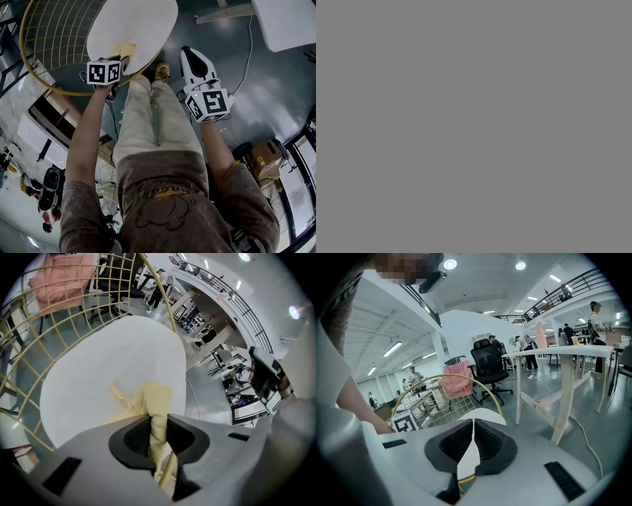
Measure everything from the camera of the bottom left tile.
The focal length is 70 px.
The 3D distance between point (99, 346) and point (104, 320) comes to 1084 mm.
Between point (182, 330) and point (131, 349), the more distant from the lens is point (182, 330).
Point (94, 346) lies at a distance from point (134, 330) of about 120 mm.
